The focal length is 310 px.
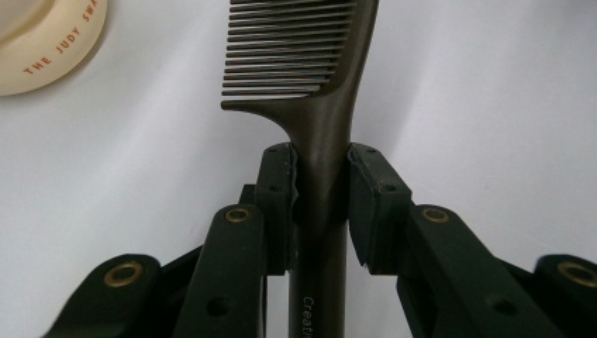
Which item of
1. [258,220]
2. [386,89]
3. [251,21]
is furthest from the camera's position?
[386,89]

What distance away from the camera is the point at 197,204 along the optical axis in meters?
0.149

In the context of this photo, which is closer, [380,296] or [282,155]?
[282,155]

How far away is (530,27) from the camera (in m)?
0.170

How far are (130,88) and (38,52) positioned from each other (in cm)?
3.9

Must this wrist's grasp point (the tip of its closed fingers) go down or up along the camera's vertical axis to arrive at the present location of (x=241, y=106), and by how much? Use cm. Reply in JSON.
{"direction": "up", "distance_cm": 2.1}

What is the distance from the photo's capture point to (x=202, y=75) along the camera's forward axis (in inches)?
6.44

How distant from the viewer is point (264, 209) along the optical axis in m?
0.076

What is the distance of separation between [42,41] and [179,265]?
13.8 centimetres

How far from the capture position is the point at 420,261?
6.5cm

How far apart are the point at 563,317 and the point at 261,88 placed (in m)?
0.086

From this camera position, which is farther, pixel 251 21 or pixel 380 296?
pixel 380 296

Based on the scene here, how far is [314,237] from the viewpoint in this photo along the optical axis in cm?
9.3

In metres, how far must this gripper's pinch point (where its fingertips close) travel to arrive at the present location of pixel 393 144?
0.060

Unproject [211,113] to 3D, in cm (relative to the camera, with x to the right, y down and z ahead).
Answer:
(-4.5, -2.9, 15.9)

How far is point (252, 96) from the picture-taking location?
0.093m

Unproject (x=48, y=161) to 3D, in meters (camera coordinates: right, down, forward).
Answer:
(-0.127, -0.004, 0.153)

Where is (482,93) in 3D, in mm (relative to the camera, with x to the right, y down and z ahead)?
(98, -40, 162)

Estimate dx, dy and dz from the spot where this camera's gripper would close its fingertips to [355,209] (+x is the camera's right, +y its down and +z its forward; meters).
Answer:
(0.007, 0.010, -0.021)

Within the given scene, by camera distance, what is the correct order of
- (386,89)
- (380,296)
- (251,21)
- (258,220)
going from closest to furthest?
(258,220), (251,21), (380,296), (386,89)

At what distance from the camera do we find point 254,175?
0.499ft

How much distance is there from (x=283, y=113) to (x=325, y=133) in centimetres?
1.4

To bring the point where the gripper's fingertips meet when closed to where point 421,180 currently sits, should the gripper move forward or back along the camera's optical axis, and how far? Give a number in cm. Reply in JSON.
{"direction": "forward", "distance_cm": 4.0}

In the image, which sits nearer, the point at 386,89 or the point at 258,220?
the point at 258,220

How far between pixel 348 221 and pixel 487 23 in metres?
0.152

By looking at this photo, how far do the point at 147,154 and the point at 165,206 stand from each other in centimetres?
2.9

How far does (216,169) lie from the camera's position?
0.153 m
